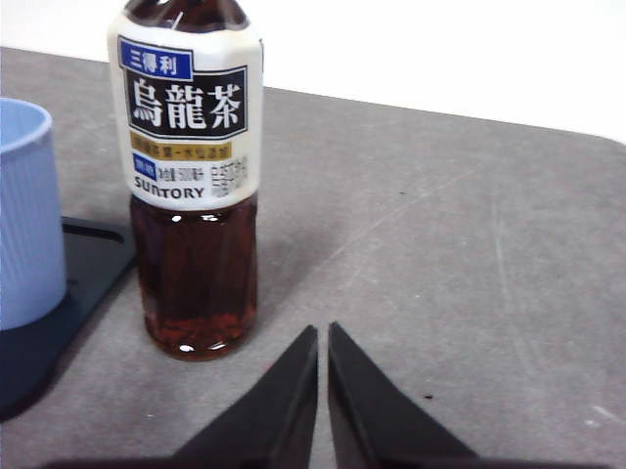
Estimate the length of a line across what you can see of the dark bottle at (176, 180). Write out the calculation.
Actual size ≈ 5.9 cm
Opposite edges: (126, 180), (259, 180)
Size in pixels = 259 − 126 = 133 px
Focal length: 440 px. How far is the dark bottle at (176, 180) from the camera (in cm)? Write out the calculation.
Distance from the camera = focal length × actual size ÷ size in pixels = 440 × 5.9 ÷ 133 = 19.5 cm
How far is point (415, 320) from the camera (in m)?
0.298
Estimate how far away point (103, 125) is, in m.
0.486
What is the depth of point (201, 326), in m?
0.235
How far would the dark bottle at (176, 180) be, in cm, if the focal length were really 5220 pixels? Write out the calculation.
Distance from the camera = focal length × actual size ÷ size in pixels = 5220 × 5.9 ÷ 133 = 231.6 cm
